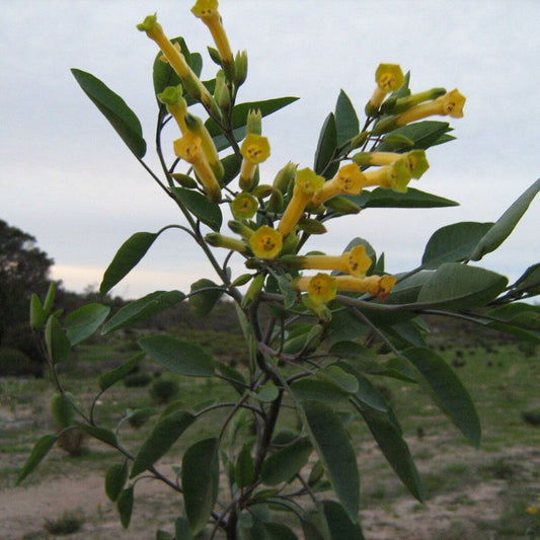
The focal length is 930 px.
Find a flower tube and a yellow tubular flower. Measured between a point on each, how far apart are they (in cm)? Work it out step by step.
Flower tube: pixel (199, 164), depth: about 30.7 cm
Yellow tubular flower: pixel (177, 62), depth: about 32.9 cm
Gap across the image: about 4.0 cm
Depth gap = 32.9 - 30.7 = 2.2 cm
Distance = sqrt(gap across the image^2 + depth gap^2) = sqrt(4.0^2 + 2.2^2) = 4.6 cm
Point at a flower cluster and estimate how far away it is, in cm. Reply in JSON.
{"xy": [296, 185], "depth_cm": 29.4}
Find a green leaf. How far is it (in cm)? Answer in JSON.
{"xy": [334, 454], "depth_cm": 29.6}
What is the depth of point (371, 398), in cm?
31.3
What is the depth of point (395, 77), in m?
0.31
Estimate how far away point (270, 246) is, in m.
0.29
